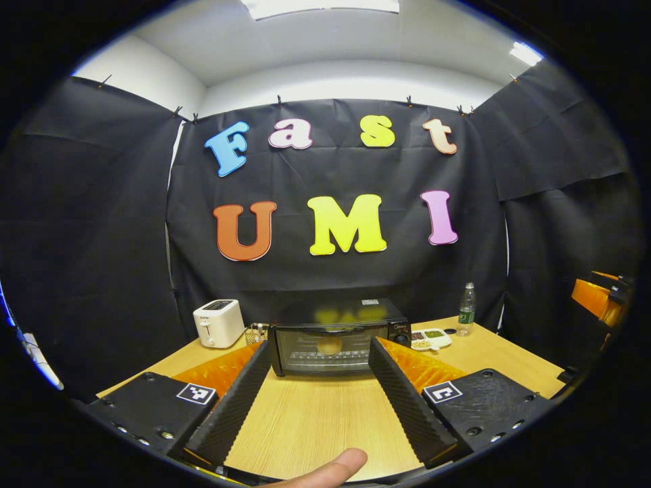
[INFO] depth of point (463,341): 51 cm
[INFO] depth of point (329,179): 95 cm
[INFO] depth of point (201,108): 100 cm
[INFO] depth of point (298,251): 92 cm
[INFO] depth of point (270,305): 90 cm
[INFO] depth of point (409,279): 89 cm
